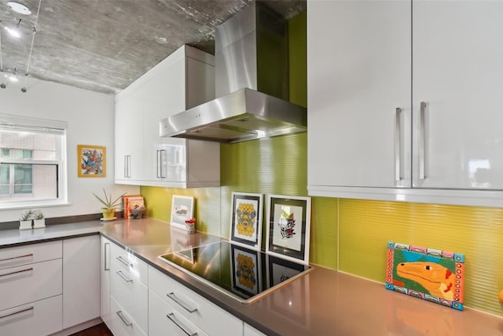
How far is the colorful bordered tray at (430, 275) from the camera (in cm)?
105.6
